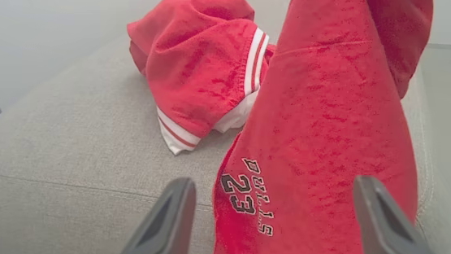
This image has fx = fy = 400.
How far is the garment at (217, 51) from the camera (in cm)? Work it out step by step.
True size ≈ 12.2 cm
Edges: (149, 84), (261, 30)
Size in pixels = √((261 − 149)² + (84 − 30)²) = 124 px
Distance = focal length × true size ÷ size in pixels = 400 × 12.2 ÷ 124 = 39.4 cm
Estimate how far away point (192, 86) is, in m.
0.368
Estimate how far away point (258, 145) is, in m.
0.263
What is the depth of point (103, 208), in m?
0.376
